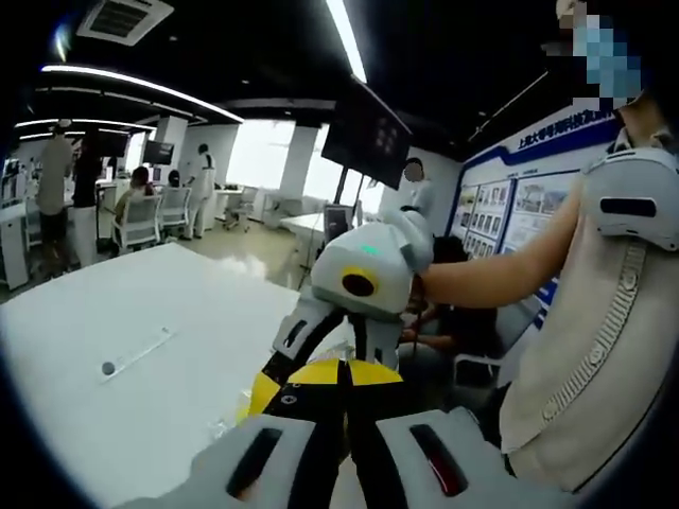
farther from lens, the spot at pixel x=301, y=275 or the spot at pixel x=245, y=132: The spot at pixel x=245, y=132
farther from lens, the spot at pixel x=438, y=185 or the spot at pixel x=187, y=237: The spot at pixel x=438, y=185
farther from lens, the spot at pixel x=303, y=199 or the spot at pixel x=293, y=229: The spot at pixel x=303, y=199
